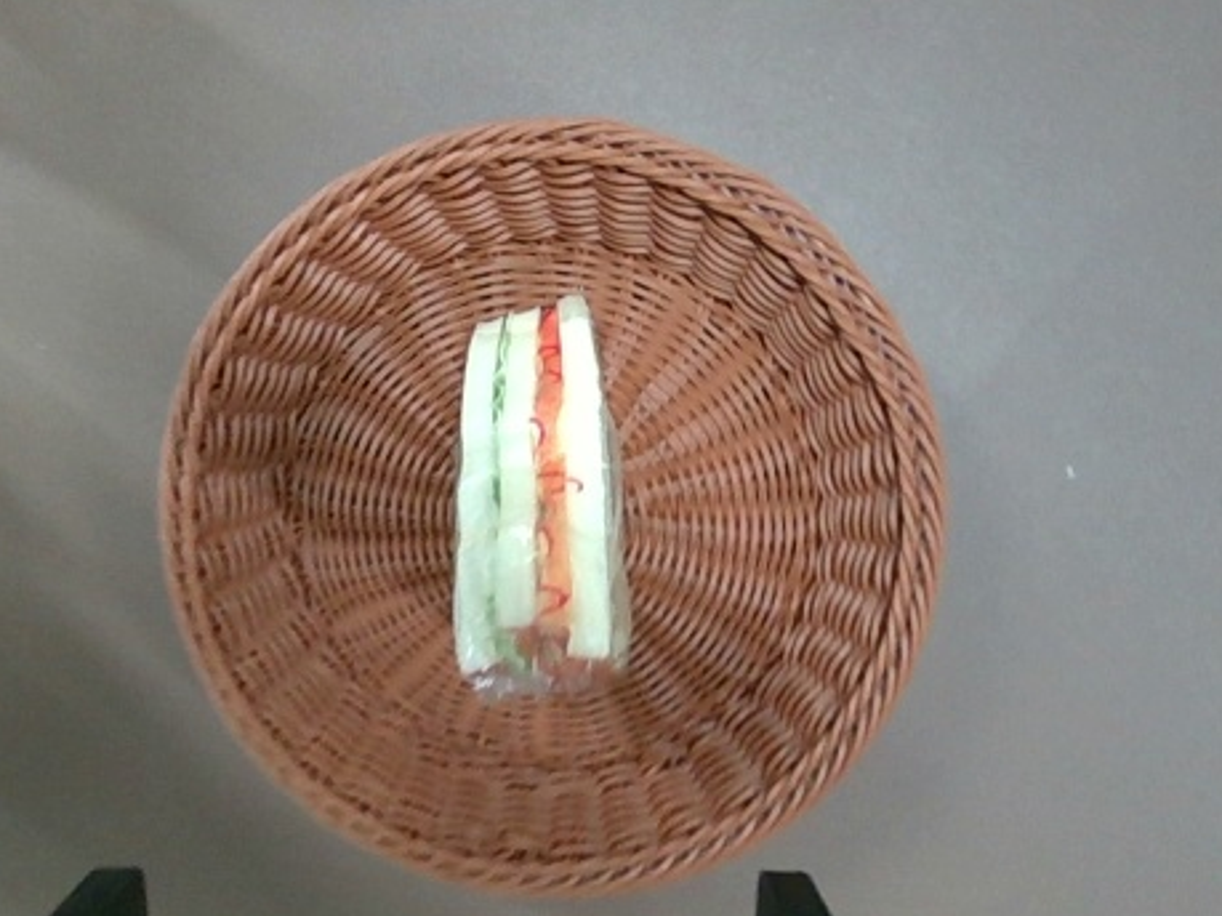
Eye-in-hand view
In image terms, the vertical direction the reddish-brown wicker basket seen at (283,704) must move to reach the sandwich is up.
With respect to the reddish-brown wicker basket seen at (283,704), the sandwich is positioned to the right in the frame.
